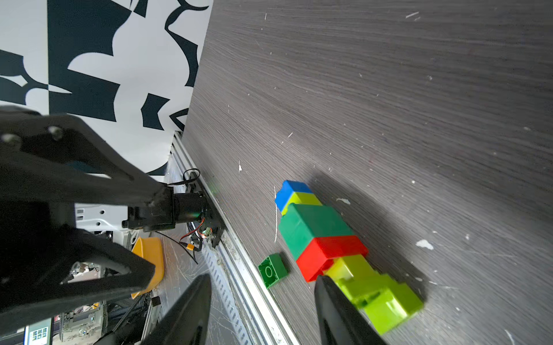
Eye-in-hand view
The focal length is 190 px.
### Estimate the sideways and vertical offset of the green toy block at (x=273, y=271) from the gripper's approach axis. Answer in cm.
right: 0.8 and down: 14.4

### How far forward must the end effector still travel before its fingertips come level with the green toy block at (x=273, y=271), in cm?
12.1

